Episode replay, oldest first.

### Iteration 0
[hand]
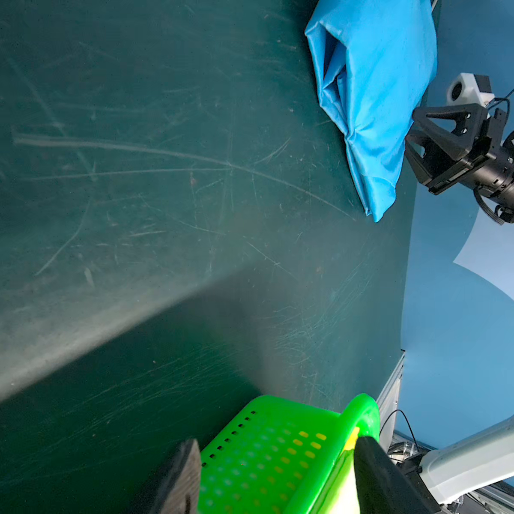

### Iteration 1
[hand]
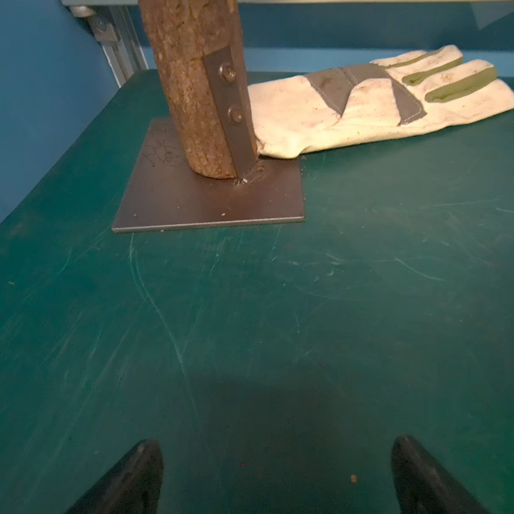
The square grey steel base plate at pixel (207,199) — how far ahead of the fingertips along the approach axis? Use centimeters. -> 15.2 centimeters
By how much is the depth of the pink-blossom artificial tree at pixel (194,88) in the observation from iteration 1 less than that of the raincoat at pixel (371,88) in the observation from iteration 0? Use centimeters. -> 9.2 centimeters
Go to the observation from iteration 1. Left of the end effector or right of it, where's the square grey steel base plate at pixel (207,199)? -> left
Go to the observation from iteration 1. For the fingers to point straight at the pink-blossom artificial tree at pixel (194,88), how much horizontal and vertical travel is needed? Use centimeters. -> left 5.3 centimeters, up 9.9 centimeters
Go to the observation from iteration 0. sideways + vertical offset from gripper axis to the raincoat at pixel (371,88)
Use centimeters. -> right 8.5 centimeters, up 10.6 centimeters
